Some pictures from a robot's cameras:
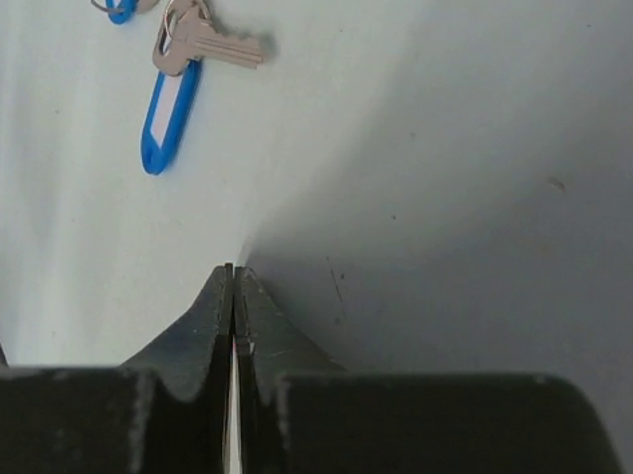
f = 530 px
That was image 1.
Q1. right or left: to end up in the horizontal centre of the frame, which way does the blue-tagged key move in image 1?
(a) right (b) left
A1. a

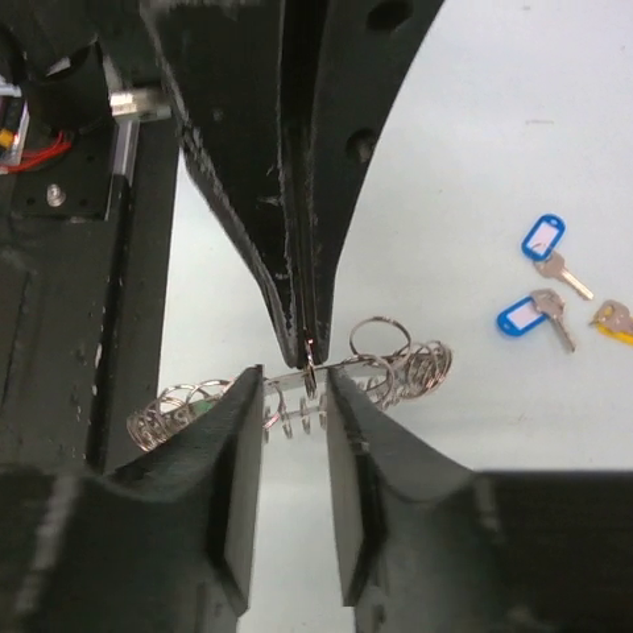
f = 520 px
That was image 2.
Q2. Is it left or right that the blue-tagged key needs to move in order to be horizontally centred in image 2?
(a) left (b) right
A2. a

